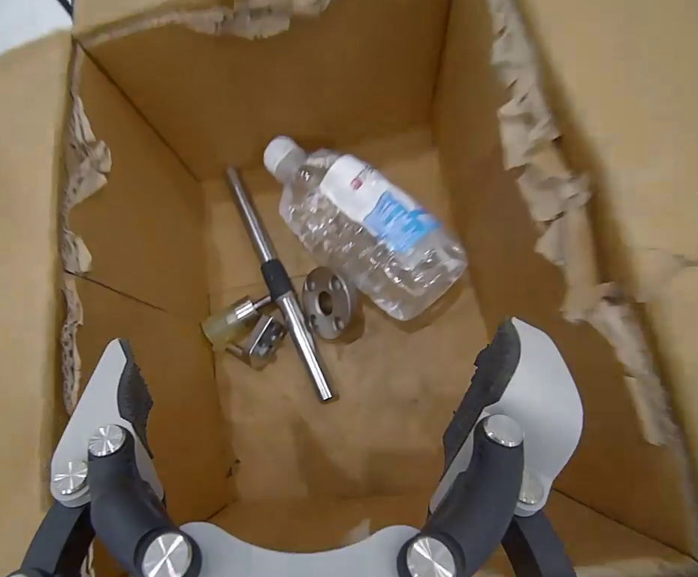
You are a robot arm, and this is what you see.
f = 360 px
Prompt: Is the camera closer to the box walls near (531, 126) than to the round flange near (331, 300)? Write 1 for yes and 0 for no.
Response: 1

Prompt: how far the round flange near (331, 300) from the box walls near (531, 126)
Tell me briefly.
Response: I'd say 17.3 cm.

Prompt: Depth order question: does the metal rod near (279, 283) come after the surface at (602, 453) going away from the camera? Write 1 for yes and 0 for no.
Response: 1

